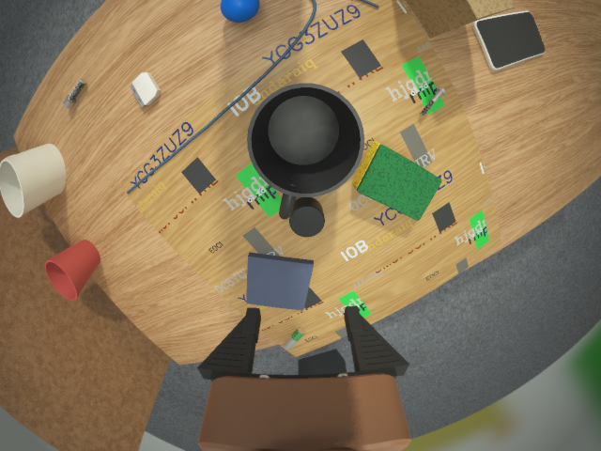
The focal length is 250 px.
what depth is the battery located at column 294, row 338 at
Report lengths in cm.
approx. 38.2 cm
Work out how far the mug located at column 305, row 142 is from the tile located at column 278, row 281. Report lengths in cm.
approx. 18.4 cm
How far is the tile located at column 278, row 281 from me, looking through this camera? Report lengths in cm.
approx. 33.1 cm
Q: distance between the bolt located at column 433, row 101 and the spot at column 480, row 347? Report lengths in cm.
approx. 210.0 cm
Distance of the ball located at column 239, row 9 relative to the battery located at column 294, row 338? Report lengths in cm.
approx. 44.5 cm
Work out how far the spot at column 399, row 248 is from the camera's viewpoint. Report lengths in cm.
approx. 32.2 cm
what depth is the ball located at column 239, row 9 at
Report lengths in cm.
approx. 16.8 cm
Tell me which of the bolt located at column 433, row 101 and the spot at column 463, row 185 sits nearer to the lens.
the bolt located at column 433, row 101
